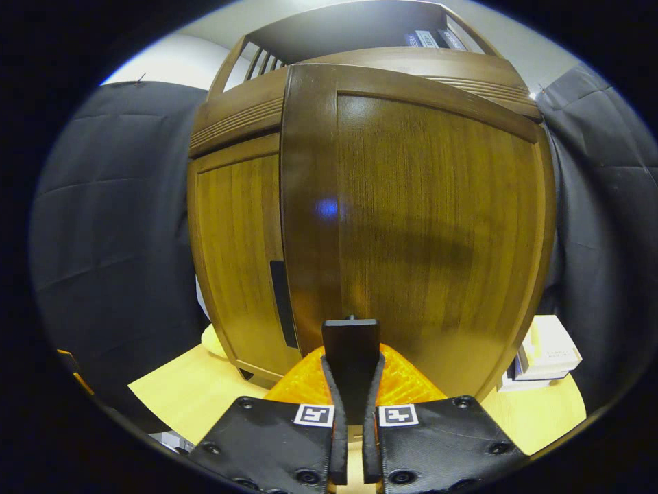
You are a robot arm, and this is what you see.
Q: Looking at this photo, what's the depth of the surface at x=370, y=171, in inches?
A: The depth is 5 in.
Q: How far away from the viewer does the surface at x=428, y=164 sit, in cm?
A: Depth: 11 cm.
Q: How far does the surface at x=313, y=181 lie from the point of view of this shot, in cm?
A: Close to 12 cm.
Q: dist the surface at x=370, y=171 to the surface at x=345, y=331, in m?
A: 0.10 m
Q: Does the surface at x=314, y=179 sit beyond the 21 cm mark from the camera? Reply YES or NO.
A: NO
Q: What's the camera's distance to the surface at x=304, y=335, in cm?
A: Roughly 14 cm from the viewpoint.
